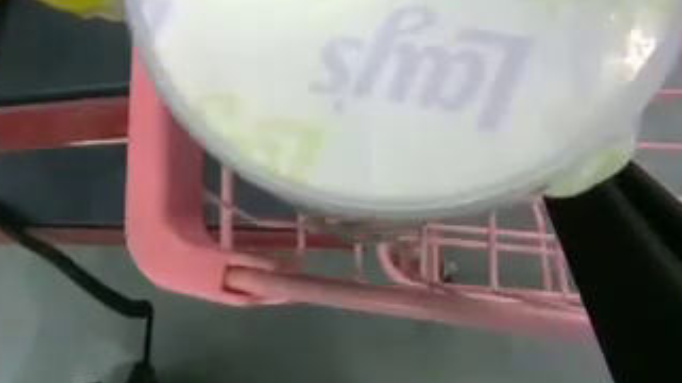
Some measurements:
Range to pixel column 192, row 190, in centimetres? 20.0 centimetres.
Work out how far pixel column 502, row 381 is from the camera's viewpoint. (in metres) 0.912 metres.
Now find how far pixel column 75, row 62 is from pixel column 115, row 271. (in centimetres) 56.6 centimetres.
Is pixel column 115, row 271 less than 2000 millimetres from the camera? Yes.
